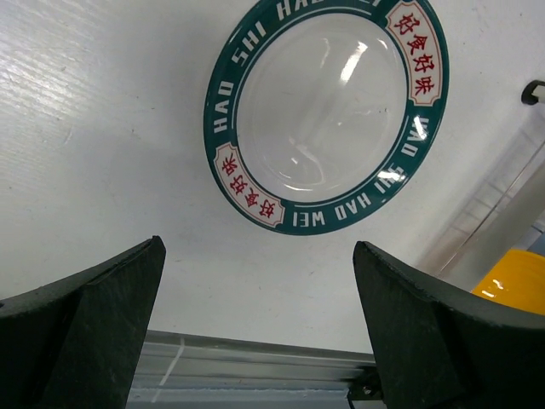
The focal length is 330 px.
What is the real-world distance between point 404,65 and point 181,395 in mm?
415

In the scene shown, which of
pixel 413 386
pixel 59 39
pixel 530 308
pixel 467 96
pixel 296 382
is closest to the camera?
pixel 413 386

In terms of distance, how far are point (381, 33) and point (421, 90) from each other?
0.195 ft

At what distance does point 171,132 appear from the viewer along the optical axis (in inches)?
9.24

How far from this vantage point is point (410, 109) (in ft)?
0.92

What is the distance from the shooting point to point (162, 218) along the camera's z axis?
267 millimetres

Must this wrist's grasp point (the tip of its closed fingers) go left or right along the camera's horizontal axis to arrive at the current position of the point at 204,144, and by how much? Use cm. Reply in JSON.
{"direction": "left", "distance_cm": 3.9}

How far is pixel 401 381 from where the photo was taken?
97 millimetres

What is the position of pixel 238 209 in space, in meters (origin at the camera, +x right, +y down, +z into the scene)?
(-0.025, 0.002, 0.258)

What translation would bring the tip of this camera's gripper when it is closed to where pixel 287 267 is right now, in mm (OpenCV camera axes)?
(22, 44, 193)

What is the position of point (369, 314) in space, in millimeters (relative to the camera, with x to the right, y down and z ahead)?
(38, 42, 128)

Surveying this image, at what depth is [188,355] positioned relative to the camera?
359mm

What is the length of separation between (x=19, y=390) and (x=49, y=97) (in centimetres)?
18.8

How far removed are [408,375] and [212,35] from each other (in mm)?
212

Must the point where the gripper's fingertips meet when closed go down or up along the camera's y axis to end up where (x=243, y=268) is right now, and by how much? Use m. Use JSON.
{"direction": "down", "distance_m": 0.042}

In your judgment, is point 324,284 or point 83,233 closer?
point 83,233

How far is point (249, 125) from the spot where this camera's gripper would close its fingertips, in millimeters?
127

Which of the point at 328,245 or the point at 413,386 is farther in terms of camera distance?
the point at 328,245

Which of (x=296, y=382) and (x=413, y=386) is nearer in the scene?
(x=413, y=386)

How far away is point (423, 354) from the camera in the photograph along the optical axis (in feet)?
0.27

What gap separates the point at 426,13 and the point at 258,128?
0.14 metres

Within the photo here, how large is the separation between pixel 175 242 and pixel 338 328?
10.17 inches

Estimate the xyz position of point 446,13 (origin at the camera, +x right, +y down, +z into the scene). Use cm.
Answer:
(13.8, -15.2, 25.8)

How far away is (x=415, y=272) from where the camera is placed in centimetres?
10.5

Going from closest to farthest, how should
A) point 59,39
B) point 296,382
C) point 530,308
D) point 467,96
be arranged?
point 59,39 < point 467,96 < point 530,308 < point 296,382

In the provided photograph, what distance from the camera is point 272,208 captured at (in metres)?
0.28

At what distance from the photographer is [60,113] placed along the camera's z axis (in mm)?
206
